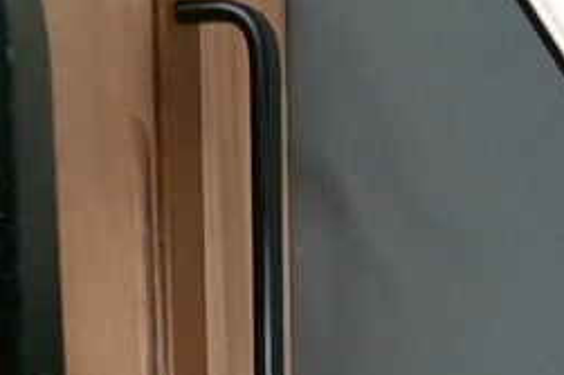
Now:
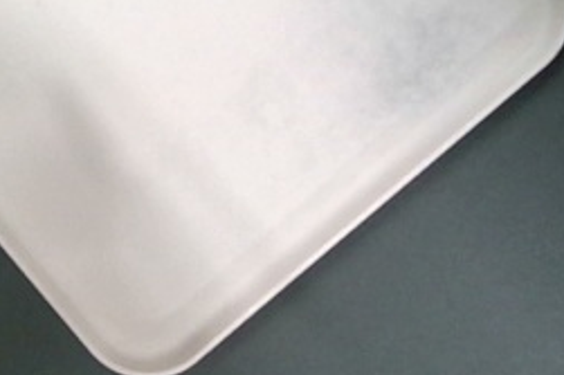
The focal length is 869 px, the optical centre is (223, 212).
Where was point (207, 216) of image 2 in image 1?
out of view
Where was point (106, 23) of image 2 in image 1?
out of view
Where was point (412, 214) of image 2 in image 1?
out of view
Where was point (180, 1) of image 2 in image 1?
out of view
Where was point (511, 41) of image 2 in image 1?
out of view
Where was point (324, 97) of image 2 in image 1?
out of view
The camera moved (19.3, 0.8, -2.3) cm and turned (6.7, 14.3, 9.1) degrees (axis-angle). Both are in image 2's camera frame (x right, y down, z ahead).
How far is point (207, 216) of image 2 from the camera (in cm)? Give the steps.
In image 1: out of view, so can't triangulate
Estimated depth ≈ 40.1 cm
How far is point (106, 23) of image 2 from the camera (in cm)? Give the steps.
In image 1: out of view, so can't triangulate
Estimated depth ≈ 40.2 cm
